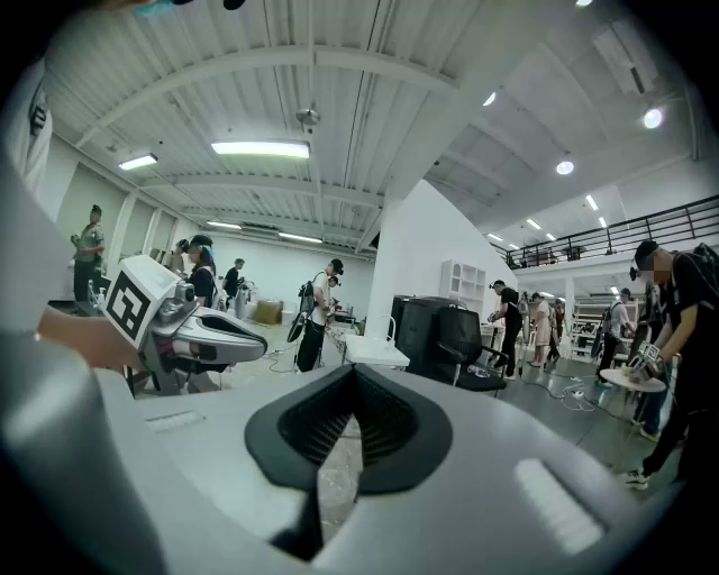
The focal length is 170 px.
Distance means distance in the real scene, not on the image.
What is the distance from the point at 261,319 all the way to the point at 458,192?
341.56 inches

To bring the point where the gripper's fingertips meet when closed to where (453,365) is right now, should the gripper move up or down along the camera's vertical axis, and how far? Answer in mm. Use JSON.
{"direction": "down", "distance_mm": 707}

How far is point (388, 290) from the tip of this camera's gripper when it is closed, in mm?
2018

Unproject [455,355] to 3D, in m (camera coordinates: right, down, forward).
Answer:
(0.727, 0.536, 1.112)

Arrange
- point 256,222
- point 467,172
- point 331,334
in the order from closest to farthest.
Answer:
point 331,334
point 256,222
point 467,172

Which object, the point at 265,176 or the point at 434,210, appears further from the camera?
the point at 434,210

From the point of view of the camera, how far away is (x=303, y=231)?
4543 mm

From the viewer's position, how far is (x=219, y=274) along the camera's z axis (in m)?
4.598

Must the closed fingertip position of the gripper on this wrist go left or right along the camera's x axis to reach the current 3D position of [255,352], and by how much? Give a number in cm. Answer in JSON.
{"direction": "left", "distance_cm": 11.4}

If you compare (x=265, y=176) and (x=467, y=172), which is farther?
(x=467, y=172)

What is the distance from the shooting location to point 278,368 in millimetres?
2285

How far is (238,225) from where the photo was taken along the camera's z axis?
429.8 cm

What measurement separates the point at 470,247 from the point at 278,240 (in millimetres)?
5097

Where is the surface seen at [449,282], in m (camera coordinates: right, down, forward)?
(1.727, -0.020, 2.970)

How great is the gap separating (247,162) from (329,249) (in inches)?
122.37

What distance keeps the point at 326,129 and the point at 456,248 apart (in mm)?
3181

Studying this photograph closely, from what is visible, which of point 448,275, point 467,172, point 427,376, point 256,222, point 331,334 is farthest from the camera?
point 467,172

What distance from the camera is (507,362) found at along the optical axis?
3.563 feet

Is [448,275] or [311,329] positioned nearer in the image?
[311,329]

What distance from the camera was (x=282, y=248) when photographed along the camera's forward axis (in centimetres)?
493.8

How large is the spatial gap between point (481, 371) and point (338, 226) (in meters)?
4.104

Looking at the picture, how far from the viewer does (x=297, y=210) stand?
371.1 cm

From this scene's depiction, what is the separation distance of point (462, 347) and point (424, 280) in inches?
73.12

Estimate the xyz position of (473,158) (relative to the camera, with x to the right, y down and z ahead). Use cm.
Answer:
(386.2, -416.8, 428.2)

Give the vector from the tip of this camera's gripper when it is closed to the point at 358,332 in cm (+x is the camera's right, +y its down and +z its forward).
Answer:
(2.1, 62.0, 215.5)

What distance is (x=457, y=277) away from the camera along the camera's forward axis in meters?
2.976

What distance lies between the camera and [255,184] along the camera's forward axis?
92.85 inches
